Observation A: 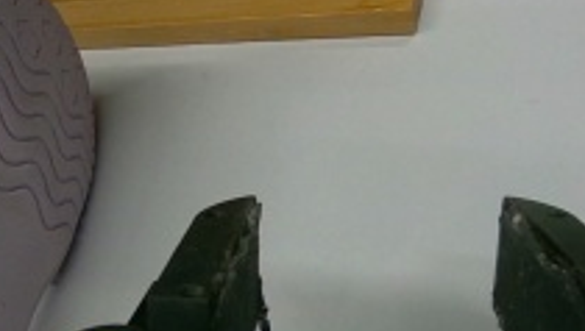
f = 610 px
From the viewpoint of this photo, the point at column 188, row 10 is 22.8 cm away.
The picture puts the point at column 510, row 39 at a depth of 18.4 cm.
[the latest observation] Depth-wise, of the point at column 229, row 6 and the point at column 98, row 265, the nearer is the point at column 98, row 265.
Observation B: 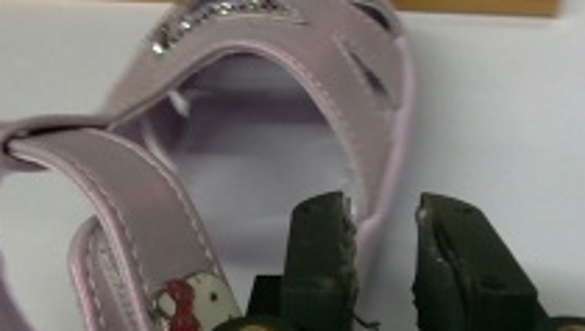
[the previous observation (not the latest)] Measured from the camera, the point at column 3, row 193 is 14.7 cm away.
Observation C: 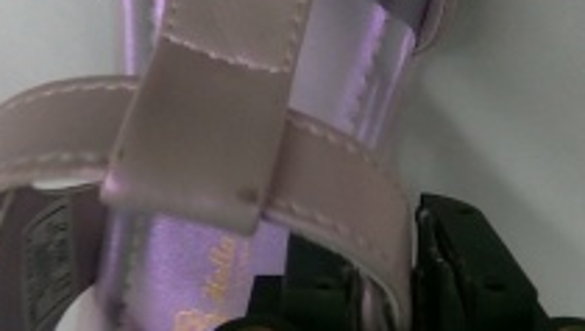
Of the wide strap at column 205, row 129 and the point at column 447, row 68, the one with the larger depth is the point at column 447, row 68.
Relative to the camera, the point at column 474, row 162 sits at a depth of 13.1 cm.
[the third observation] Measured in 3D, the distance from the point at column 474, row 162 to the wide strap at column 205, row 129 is 8.0 cm.
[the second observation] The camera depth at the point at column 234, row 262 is 15.4 cm.
